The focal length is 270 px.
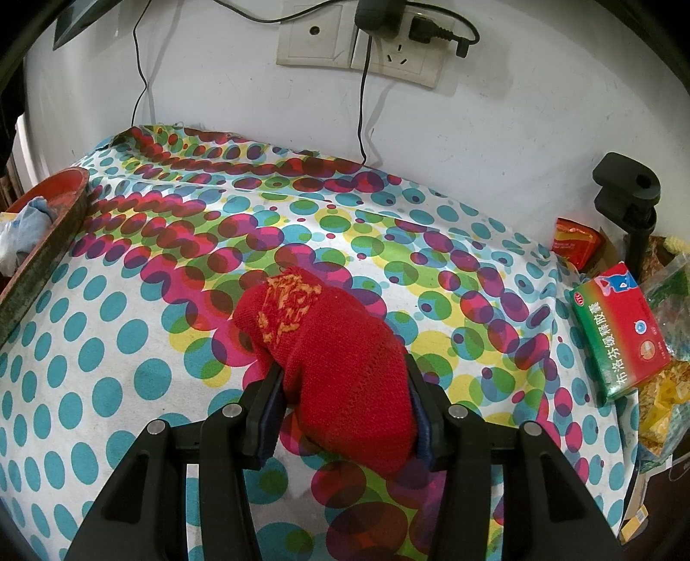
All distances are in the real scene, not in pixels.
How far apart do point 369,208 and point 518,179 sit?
0.17 metres

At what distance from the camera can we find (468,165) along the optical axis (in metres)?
0.23

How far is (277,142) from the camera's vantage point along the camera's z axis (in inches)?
10.97

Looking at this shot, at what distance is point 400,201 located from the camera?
24.7 centimetres

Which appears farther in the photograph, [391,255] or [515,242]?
[515,242]

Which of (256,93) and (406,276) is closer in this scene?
(406,276)

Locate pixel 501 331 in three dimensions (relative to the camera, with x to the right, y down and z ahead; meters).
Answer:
(0.111, 0.027, 0.162)

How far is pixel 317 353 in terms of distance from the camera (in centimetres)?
8.9

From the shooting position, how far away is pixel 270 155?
0.866 feet

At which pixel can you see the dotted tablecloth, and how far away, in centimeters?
(130, 345), 11.6 centimeters

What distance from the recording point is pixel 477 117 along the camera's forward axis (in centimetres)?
19.4

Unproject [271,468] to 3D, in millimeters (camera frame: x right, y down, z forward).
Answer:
(-32, 77, 95)

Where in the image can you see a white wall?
(496, 130)

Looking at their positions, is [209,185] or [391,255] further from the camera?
[209,185]

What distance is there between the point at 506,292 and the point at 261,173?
26.3 centimetres

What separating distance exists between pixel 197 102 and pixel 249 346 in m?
0.35

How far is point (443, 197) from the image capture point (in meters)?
0.26

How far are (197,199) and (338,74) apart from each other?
18.8 cm

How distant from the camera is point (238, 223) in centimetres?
19.5
